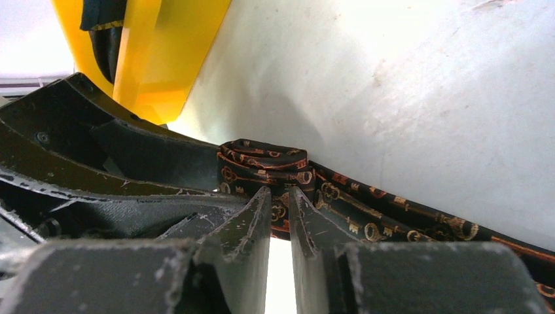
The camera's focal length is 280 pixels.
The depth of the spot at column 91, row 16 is 5.2 in.
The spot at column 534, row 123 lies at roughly 3.5 in from the camera.
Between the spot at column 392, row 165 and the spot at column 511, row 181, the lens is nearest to the spot at column 511, row 181.
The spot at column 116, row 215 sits 5.1 in from the camera.
